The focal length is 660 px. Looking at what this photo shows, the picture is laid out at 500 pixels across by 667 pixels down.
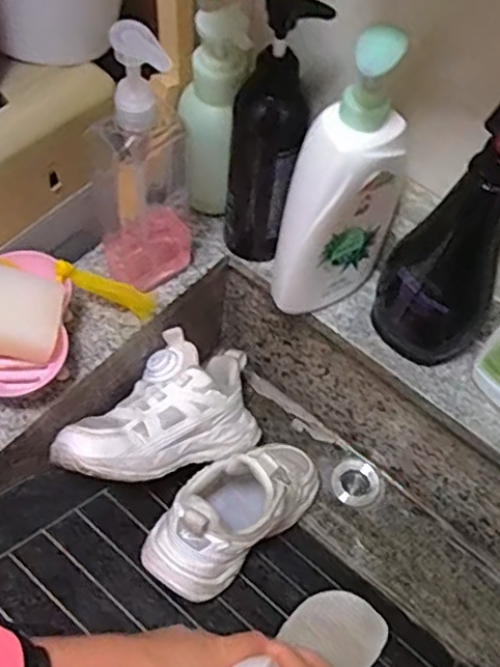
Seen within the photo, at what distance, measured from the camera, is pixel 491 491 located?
0.678m

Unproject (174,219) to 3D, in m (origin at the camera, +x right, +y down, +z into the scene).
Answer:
(-0.076, -0.113, 0.679)

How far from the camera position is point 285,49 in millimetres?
537

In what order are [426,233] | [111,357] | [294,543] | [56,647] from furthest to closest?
1. [294,543]
2. [111,357]
3. [426,233]
4. [56,647]

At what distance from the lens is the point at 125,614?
1.901 ft

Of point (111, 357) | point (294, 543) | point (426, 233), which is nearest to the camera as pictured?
point (426, 233)

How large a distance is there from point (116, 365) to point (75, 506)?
0.148 metres

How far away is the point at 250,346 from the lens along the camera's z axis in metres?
0.828

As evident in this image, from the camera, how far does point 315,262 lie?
606mm

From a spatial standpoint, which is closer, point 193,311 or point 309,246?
point 309,246

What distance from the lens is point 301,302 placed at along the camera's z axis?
0.653m

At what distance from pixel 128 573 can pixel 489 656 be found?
0.408m

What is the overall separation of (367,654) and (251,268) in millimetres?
406

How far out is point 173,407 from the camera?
67.8 centimetres

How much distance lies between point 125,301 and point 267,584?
326 mm

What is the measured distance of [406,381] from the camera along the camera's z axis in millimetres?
642

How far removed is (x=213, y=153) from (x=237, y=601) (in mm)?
450

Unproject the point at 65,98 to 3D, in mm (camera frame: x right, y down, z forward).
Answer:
(-164, -207, 608)

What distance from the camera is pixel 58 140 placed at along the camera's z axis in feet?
2.005

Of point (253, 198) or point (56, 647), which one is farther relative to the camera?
point (253, 198)

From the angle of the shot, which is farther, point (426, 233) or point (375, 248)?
point (375, 248)

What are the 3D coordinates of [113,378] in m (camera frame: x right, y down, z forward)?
(-0.141, 0.047, 0.678)

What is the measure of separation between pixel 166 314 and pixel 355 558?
13.90 inches
